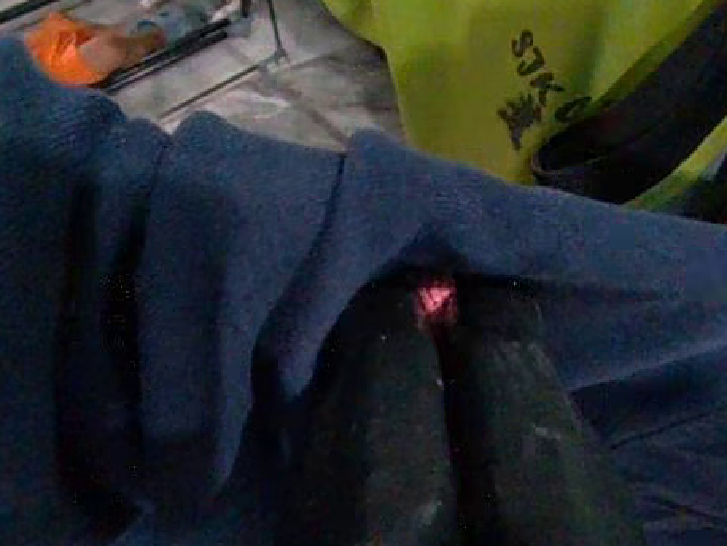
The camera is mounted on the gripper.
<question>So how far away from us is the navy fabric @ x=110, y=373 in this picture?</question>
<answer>80 mm</answer>
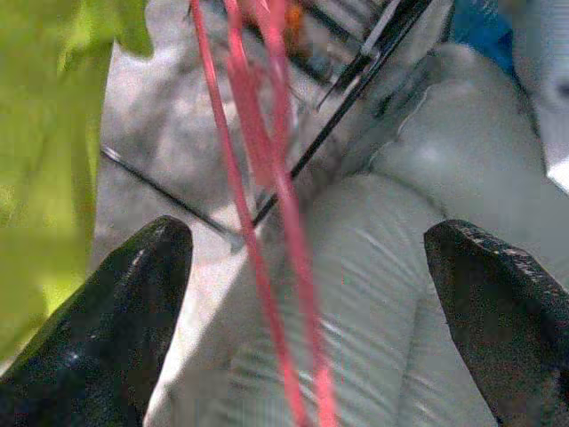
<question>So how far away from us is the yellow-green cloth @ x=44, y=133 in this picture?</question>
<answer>242 mm</answer>
